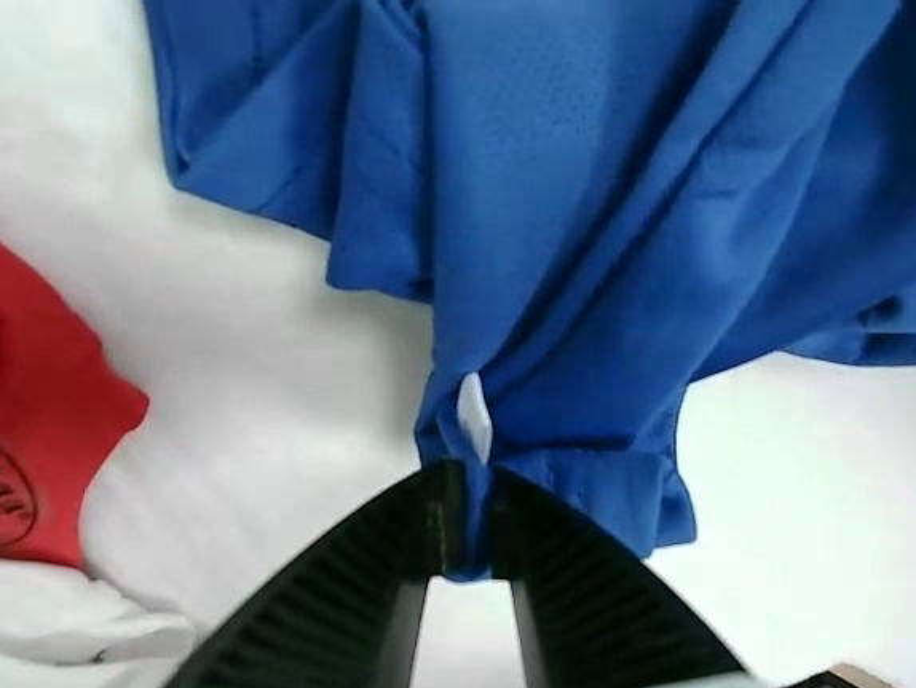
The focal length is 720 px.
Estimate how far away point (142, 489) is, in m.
0.16
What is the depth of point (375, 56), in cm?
10.6
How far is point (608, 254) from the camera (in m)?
0.12
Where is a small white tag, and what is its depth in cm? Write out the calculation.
Position in the image: (473, 414)
Endpoints: (464, 379), (486, 462)
Size in pixels = √((486 − 464)² + (462 − 379)²) = 86 px
Physical size ≈ 1.6 cm
Distance from the camera = focal length × physical size / size in pixels = 720 × 1.6 / 86 = 13.4 cm
